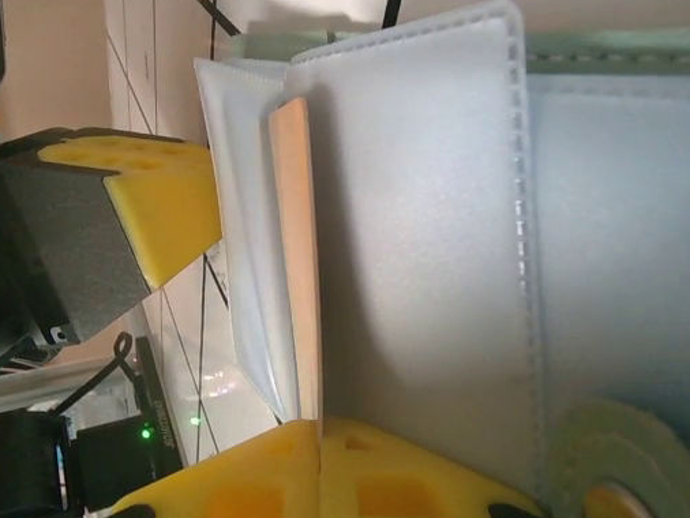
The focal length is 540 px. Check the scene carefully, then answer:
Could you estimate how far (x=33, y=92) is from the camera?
1.612ft

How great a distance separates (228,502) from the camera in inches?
2.71

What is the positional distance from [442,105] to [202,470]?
0.190 feet

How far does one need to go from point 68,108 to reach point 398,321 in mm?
538

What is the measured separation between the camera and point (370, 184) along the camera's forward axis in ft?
0.284

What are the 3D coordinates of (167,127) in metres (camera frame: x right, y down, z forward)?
(-0.089, -0.066, 0.262)

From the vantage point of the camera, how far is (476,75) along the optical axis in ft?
0.217

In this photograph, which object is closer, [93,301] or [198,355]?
[93,301]

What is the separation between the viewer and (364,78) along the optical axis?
3.28 inches

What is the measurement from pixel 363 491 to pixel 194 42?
17.8 centimetres

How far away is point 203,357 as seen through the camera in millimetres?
264

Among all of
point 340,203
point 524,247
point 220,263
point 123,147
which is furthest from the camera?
point 220,263

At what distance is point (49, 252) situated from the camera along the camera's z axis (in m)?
0.151

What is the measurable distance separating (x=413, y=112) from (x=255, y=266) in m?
0.075

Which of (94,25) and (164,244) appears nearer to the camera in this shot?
(164,244)

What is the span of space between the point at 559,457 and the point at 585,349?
0.041 feet

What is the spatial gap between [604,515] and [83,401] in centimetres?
47.1

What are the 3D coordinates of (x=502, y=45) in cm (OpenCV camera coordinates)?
(1.8, -2.5, 6.3)

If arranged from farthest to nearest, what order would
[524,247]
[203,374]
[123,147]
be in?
[203,374]
[123,147]
[524,247]

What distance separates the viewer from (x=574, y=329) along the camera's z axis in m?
0.063

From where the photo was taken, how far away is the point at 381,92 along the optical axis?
0.080 metres

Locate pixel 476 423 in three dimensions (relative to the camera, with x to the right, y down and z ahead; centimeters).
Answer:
(1.8, 2.3, 7.7)

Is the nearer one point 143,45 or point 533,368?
point 533,368
